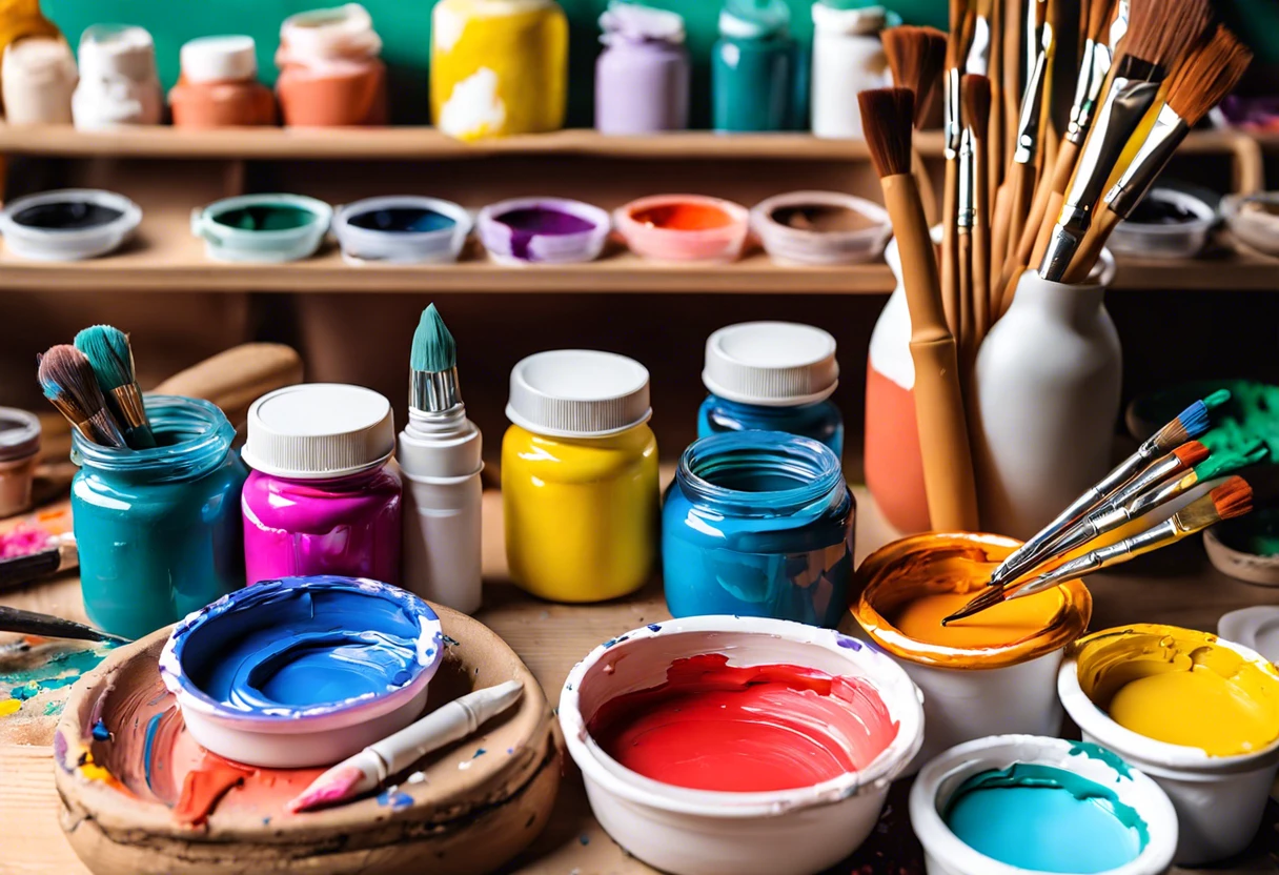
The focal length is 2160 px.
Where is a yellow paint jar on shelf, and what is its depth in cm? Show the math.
Pixel: (581, 477)
Endpoints: (575, 349), (584, 601)
Span in the image = sqrt((584 - 575)^2 + (601 - 349)^2) = 252 px
Real span ≈ 8.7 cm
Distance from the camera = focal length * real span / span in the image = 2160 * 8.7 / 252 = 74.6 cm
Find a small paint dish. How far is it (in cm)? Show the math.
Pixel: (303, 668)
Endpoints: (170, 689), (442, 645)
Span in the image = sqrt((442 - 170)^2 + (689 - 645)^2) = 276 px
Real span ≈ 8.6 cm
Distance from the camera = focal length * real span / span in the image = 2160 * 8.6 / 276 = 67.3 cm
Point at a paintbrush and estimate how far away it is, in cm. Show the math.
Pixel: (922, 319)
Endpoints: (884, 88), (960, 530)
Span in the image = sqrt((960 - 884)^2 + (530 - 88)^2) = 448 px
Real span ≈ 15.4 cm
Distance from the camera = focal length * real span / span in the image = 2160 * 15.4 / 448 = 74.2 cm
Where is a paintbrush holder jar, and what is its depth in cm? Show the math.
Pixel: (1046, 404)
Endpoints: (1017, 535), (1068, 284)
Span in the image = sqrt((1068 - 1017)^2 + (535 - 284)^2) = 256 px
Real span ≈ 8.9 cm
Distance from the camera = focal length * real span / span in the image = 2160 * 8.9 / 256 = 75.1 cm
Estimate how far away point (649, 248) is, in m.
0.826
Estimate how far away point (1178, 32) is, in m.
0.676
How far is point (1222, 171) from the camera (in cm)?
87.2
